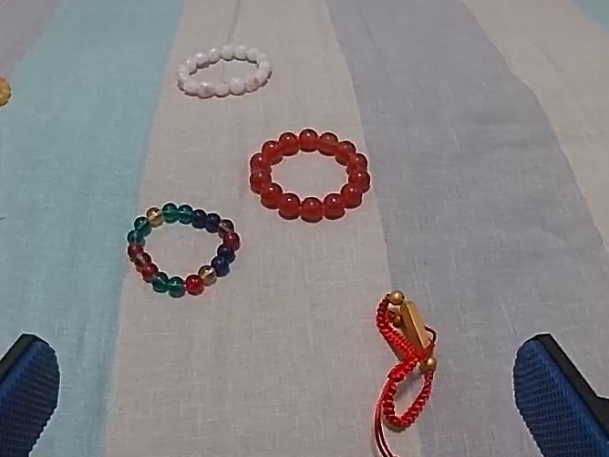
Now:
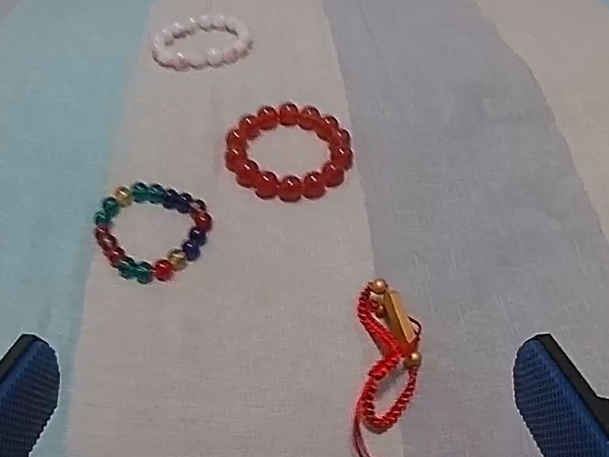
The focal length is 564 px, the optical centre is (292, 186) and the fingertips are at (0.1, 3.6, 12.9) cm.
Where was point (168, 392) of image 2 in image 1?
[200, 398]
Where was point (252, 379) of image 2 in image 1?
[278, 384]
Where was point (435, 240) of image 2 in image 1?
[436, 244]
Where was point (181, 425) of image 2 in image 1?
[212, 428]
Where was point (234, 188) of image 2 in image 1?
[259, 209]
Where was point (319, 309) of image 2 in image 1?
[341, 320]
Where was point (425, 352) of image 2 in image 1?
[438, 356]
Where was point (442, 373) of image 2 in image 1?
[444, 374]
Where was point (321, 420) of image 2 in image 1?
[342, 422]
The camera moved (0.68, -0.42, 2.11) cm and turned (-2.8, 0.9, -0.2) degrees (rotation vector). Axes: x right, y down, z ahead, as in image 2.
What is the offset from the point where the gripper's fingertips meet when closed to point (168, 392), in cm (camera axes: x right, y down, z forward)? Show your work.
In image 1: (200, 398)
Lens distortion: noticeable, but triangulation still works here
Without the rotation = (200, 398) rotated by (2.8, -0.9, 0.2) degrees = (192, 367)
Shift in y = 367 - 392 = -25 px
Pixels from centre = 367 - 186 = 181 px
Depth = (focal length · move down - pixels from centre · move ahead) / shift = (564 · (-0.42) - 181 · 2.11) / (-25) = (-236.88 - 381.91) / (-25) = -618.79 / (-25) = 24.8 cm
Right of the camera ≈ -5.9 cm
Down from the camera ≈ 9.7 cm
Offset = (right, down, depth) - fingertips = (-5.9, 9.7, 24.8) - (0.1, 3.6, 12.9) = (-6.0, 6.1, 11.9) cm
Between the fingers? no
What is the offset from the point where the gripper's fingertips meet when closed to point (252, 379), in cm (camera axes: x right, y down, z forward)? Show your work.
In image 1: (278, 384)
Lens distortion: small
Without the rotation = (278, 384) rotated by (2.8, -0.9, 0.2) degrees = (269, 354)
Shift in y = 354 - 379 = -25 px
Pixels from centre = 354 - 186 = 168 px
Depth = (focal length · move down - pixels from centre · move ahead) / shift = (564 · (-0.42) - 168 · 2.11) / (-25) = (-236.88 - 354.48) / (-25) = -591.36 / (-25) = 23.7 cm
Right of the camera ≈ -1.8 cm
Down from the camera ≈ 8.4 cm
Offset = (right, down, depth) - fingertips = (-1.8, 8.4, 23.7) - (0.1, 3.6, 12.9) = (-1.9, 4.8, 10.8) cm
Between the fingers? no
